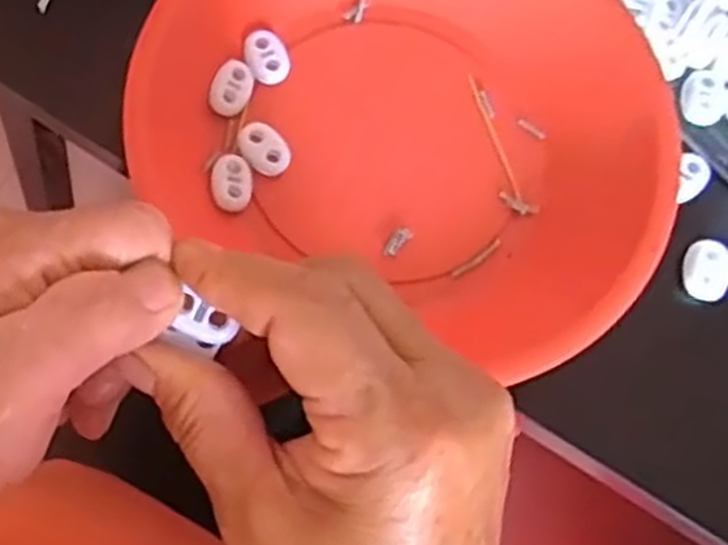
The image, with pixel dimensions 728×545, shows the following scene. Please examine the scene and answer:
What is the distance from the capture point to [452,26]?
371mm

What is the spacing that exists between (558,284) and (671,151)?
0.063 m

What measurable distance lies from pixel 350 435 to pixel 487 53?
219 millimetres

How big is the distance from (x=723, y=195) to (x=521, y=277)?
0.355 feet

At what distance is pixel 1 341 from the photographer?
187mm

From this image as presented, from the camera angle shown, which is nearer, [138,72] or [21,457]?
[21,457]

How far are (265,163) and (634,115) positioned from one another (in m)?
0.136

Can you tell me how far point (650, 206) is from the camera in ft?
1.130

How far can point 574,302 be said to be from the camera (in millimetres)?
333

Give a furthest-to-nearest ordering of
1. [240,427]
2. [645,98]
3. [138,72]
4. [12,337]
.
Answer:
[645,98] → [138,72] → [240,427] → [12,337]

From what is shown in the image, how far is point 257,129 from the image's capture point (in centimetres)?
33.5

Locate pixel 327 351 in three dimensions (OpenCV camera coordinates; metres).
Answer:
(-0.009, 0.018, 0.199)

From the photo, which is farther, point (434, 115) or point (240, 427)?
point (434, 115)

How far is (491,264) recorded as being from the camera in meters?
0.346

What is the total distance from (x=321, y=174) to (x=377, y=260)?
40 mm

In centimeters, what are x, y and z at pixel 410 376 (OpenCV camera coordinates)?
(0.9, 2.4, 20.5)

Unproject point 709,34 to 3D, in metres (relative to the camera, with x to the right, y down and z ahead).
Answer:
(0.127, -0.092, 0.387)

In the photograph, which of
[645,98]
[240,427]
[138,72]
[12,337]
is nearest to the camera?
[12,337]

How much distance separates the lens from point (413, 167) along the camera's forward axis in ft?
1.170

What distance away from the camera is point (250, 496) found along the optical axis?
210 millimetres

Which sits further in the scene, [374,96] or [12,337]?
[374,96]

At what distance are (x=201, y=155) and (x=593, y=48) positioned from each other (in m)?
0.155

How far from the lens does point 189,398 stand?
0.220 m
